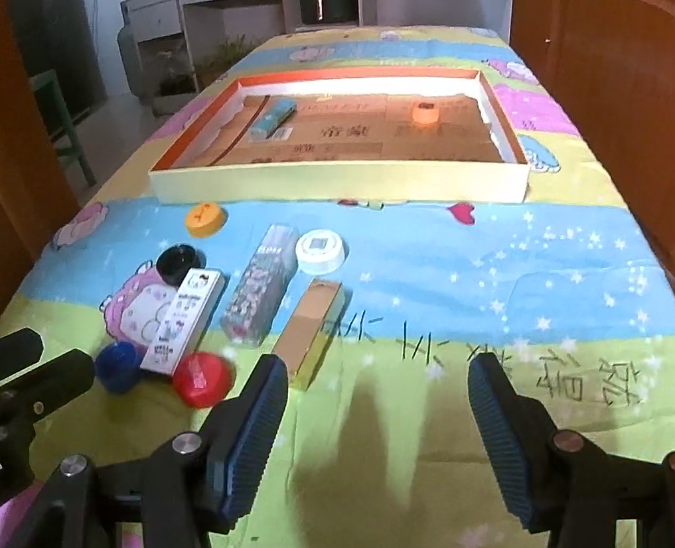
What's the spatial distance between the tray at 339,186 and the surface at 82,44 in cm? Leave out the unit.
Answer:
295.4
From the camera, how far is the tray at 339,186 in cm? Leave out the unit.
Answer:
29.2
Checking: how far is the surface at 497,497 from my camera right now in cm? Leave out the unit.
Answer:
14.6
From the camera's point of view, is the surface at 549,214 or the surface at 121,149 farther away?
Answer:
surface at 121,149
